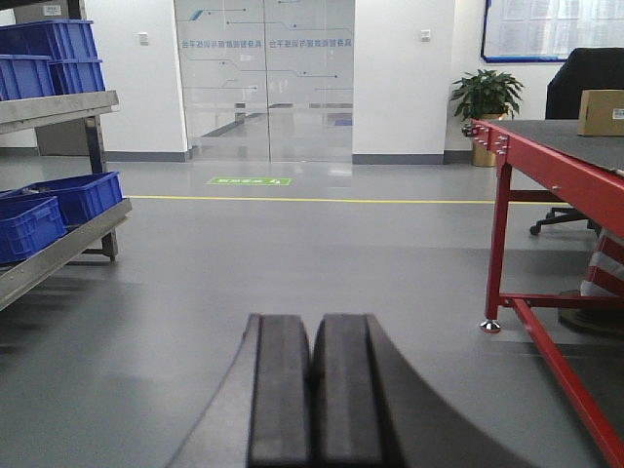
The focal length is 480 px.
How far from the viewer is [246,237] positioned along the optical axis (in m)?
2.96

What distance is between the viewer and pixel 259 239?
2939mm

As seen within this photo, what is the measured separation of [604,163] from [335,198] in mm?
2669

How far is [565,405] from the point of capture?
4.856 ft

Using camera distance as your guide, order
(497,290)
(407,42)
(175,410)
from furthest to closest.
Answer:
(407,42)
(497,290)
(175,410)

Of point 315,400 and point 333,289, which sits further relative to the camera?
point 333,289

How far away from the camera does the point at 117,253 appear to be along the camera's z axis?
275.9cm

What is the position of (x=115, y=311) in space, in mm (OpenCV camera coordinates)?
(-848, 402, 2097)

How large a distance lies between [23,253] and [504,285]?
2.04m

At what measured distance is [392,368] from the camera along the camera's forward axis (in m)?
0.09

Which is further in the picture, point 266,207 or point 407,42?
point 407,42

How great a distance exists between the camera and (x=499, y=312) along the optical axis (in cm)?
202.7

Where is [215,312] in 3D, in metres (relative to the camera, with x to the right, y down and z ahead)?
(-0.411, 0.403, 2.072)

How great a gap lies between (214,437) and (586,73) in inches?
135.42

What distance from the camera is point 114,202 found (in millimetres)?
2362

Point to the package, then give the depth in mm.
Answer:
[600,112], 1649 mm

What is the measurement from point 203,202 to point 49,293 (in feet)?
5.23

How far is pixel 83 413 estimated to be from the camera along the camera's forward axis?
147.6cm
